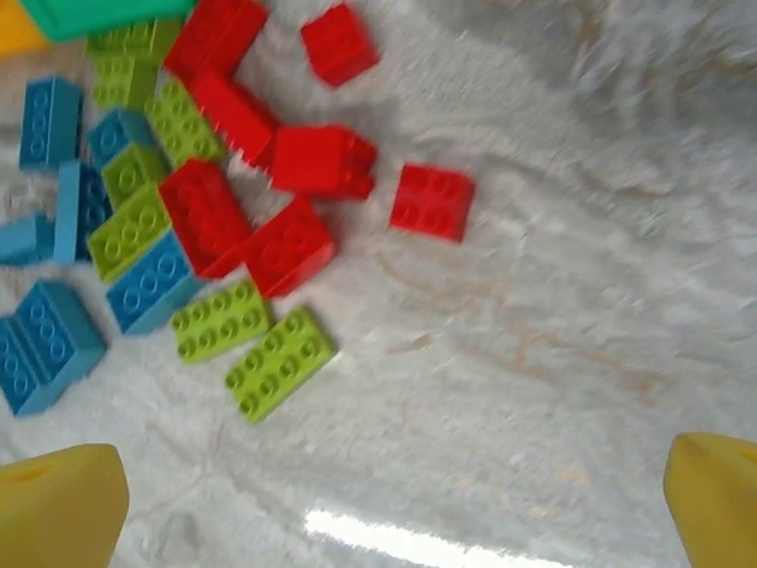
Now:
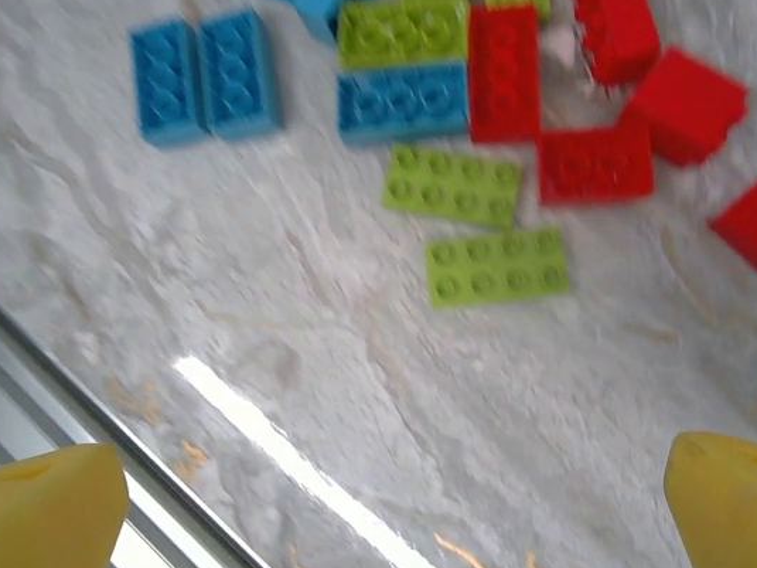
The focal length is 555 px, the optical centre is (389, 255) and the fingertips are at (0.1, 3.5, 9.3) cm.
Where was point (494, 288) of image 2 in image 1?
[277, 383]
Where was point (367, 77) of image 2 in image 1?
[123, 280]
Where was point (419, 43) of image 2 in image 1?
[148, 232]
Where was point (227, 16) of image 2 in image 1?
[29, 293]
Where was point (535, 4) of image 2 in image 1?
[198, 153]
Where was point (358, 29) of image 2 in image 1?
[104, 248]
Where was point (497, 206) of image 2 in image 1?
[249, 318]
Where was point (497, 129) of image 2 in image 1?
[216, 262]
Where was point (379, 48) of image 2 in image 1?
[125, 254]
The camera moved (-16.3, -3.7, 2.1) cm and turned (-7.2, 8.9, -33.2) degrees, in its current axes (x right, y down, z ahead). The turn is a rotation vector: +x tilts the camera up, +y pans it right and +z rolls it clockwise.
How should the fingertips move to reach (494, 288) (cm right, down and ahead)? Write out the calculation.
Match in image 1: (277, 383)
Lens distortion: small
With the camera's turn undone = (277, 383) rotated by (7.2, -8.9, 33.2) degrees = (155, 210)
Parallax in x = 155 - 494 = -339 px
Pixels from centre = 155 - 389 = -234 px
Depth = (focal length * move right - pixels from centre * move ahead) / parallax = (555 * (-16.3) - (-234) * 2.1) / (-339) = (-9046.5 - (-491.4)) / (-339) = -8555.1 / (-339) = 25.2 cm
Right of the camera = (x - centre x) * depth / focal length = (494 - 389) * 25.2 / 555 = 4.8 cm
Down from the camera = (y - centre y) * depth / focal length = (288 - 255) * 25.2 / 555 = 1.5 cm
Offset = (right, down, depth) - fingertips = (4.8, 1.5, 25.2) - (0.1, 3.5, 9.3) = (4.7, -2.0, 15.9) cm
Would closing now pinch that exact spot? no
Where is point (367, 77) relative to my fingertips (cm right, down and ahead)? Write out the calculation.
Match in image 1: (123, 280)
Lens distortion: small
With the camera's turn undone = (123, 280) rotated by (7.2, -8.9, 33.2) degrees = (60, 20)
Parallax in x = 60 - 367 = -307 px
Pixels from centre = 60 - 389 = -329 px
Depth = (focal length * move right - pixels from centre * move ahead) / parallax = (555 * (-16.3) - (-329) * 2.1) / (-307) = (-9046.5 - (-690.9)) / (-307) = -8355.6 / (-307) = 27.2 cm
Right of the camera = (x - centre x) * depth / focal length = (367 - 389) * 27.2 / 555 = -1.1 cm
Down from the camera = (y - centre y) * depth / focal length = (77 - 255) * 27.2 / 555 = -8.7 cm
Offset = (right, down, depth) - fingertips = (-1.1, -8.7, 27.2) - (0.1, 3.5, 9.3) = (-1.2, -12.2, 17.9) cm
Would closing now pinch that exact spot? no
